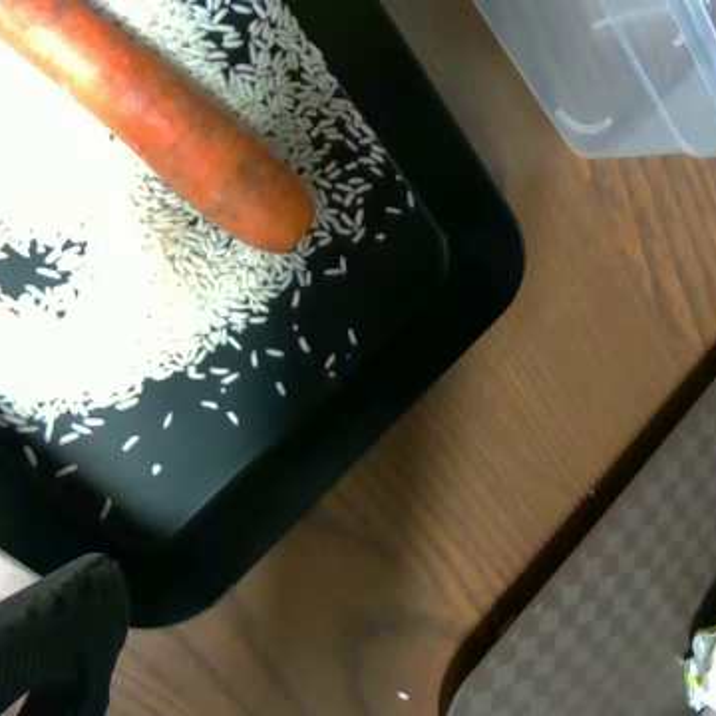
> Suppose the image were accidentally flipped top-to-bottom. On which side of centre would the black tray near column 195, row 524 then be, left or right?
Left
> If the gripper sweeps from the far left of the camera view to the far right, does it pass the carrot before or after passing its current position?
Before
